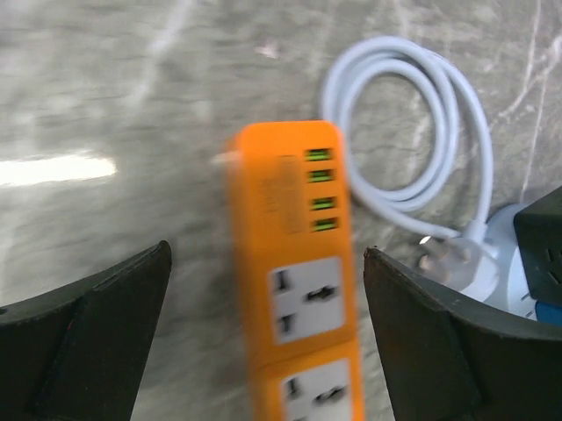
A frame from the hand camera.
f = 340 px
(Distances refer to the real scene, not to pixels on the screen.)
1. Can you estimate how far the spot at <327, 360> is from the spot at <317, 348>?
8 millimetres
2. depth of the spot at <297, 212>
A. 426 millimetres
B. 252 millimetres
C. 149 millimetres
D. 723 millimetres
C. 149 millimetres
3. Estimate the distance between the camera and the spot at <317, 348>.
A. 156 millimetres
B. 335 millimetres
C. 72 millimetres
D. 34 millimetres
A. 156 millimetres
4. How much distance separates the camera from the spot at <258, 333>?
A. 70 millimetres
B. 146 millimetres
B. 146 millimetres
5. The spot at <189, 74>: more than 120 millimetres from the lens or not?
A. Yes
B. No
A. Yes
